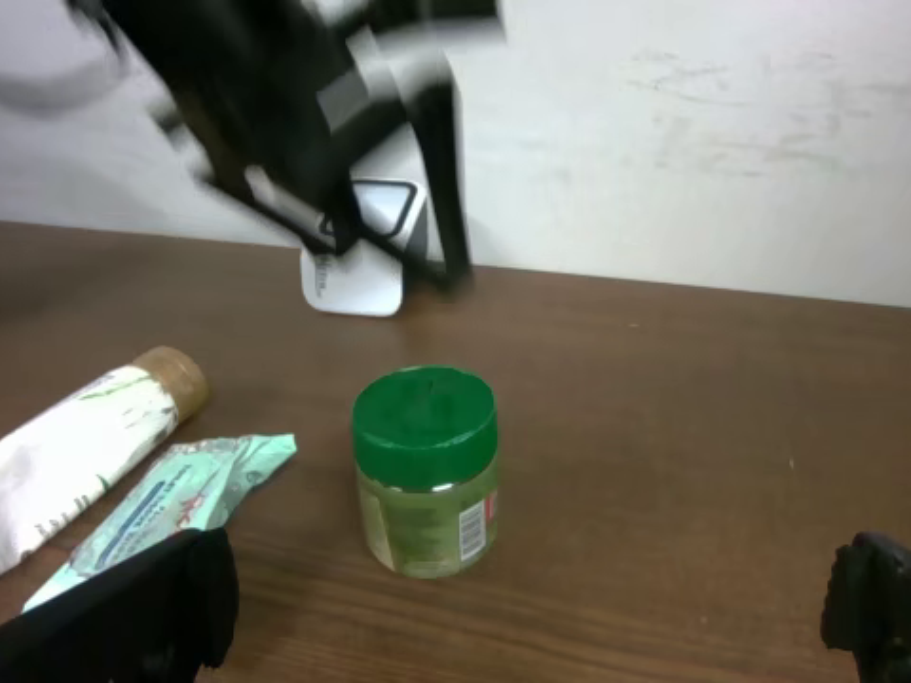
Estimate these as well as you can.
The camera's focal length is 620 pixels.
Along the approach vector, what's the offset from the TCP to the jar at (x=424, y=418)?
Around 16.4cm
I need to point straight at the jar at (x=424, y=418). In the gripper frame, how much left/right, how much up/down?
Left 4.5cm, down 7.5cm
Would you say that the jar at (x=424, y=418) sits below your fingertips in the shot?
No
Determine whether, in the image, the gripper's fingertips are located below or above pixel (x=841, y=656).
Above
